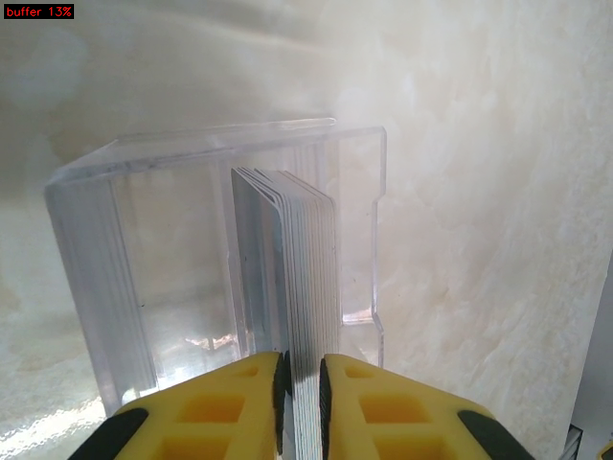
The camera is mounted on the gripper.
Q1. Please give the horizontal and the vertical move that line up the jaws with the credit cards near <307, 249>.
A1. Right 0.0 inches, then up 1.2 inches

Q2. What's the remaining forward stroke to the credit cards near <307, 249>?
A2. Around 0.2 inches

